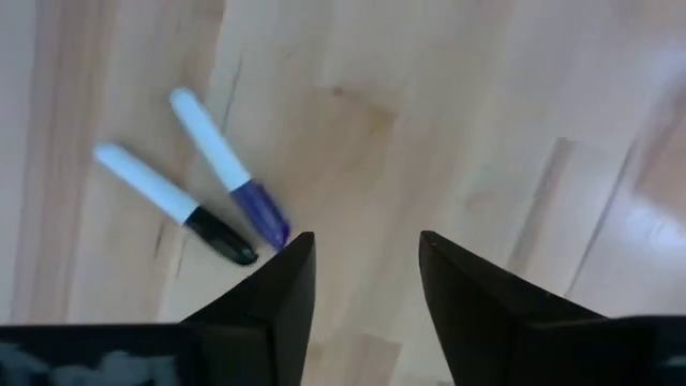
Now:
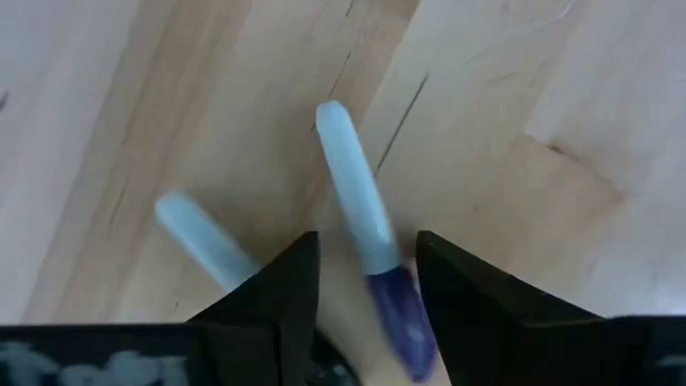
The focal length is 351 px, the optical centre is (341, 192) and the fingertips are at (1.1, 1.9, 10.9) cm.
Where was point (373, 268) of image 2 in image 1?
[235, 185]
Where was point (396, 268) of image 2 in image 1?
[246, 184]
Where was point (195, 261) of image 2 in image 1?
[130, 185]
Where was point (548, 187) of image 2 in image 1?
[337, 118]
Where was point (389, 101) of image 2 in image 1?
[221, 78]
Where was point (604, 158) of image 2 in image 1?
[371, 94]
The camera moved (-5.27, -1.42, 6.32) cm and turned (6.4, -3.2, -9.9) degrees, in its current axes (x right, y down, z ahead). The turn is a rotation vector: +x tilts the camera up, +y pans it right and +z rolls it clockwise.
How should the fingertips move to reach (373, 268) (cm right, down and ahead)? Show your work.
In image 1: (235, 185)
Lens distortion: small
With the camera's turn undone = (235, 185) rotated by (-6.4, 3.2, 9.9) degrees = (255, 208)
Shift in x = 255 − 373 = -118 px
Pixels from centre = 255 − 341 = -86 px
Depth = (focal length × move right − pixels from centre × move ahead) ÷ shift = (351 × (-5.27) − (-86) × 6.32) ÷ (-118) = (-1849.77 − (-543.52)) ÷ (-118) = -1306.25 ÷ (-118) = 11.1 cm
Right of the camera = (x − centre x) × depth ÷ focal length = (373 − 341) × 11.1 ÷ 351 = 1.0 cm
Down from the camera = (y − centre y) × depth ÷ focal length = (268 − 192) × 11.1 ÷ 351 = 2.4 cm
Offset = (right, down, depth) − fingertips = (1.0, 2.4, 11.1) − (1.1, 1.9, 10.9) = (-0.1, 0.5, 0.2) cm
If I closed now, would that point be between the fingertips? yes
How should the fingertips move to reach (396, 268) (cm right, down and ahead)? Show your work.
In image 1: (246, 184)
Lens distortion: small
With the camera's turn undone = (246, 184) rotated by (-6.4, 3.2, 9.9) degrees = (266, 209)
Shift in x = 266 − 396 = -130 px
Pixels from centre = 266 − 341 = -75 px
Depth = (focal length × move right − pixels from centre × move ahead) ÷ shift = (351 × (-5.27) − (-75) × 6.32) ÷ (-130) = (-1849.77 − (-474)) ÷ (-130) = -1375.77 ÷ (-130) = 10.6 cm
Right of the camera = (x − centre x) × depth ÷ focal length = (396 − 341) × 10.6 ÷ 351 = 1.7 cm
Down from the camera = (y − centre y) × depth ÷ focal length = (268 − 192) × 10.6 ÷ 351 = 2.3 cm
Offset = (right, down, depth) − fingertips = (1.7, 2.3, 10.6) − (1.1, 1.9, 10.9) = (0.6, 0.4, -0.3) cm
If I closed now, would that point be between the fingertips? yes
